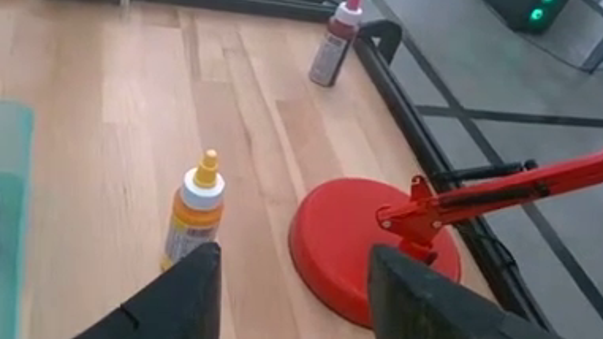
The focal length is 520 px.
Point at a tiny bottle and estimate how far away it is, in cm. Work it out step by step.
Location: (195, 219)
Endpoints: (173, 207), (220, 216)
Size in the image = sqrt((220 - 173)^2 + (216 - 207)^2) = 48 px
Physical size: about 3.2 cm
Depth = focal length * physical size / size in the image = 520 * 3.2 / 48 = 34.7 cm
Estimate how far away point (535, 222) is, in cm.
201.3
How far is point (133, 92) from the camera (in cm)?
54.0
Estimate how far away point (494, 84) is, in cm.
282.6
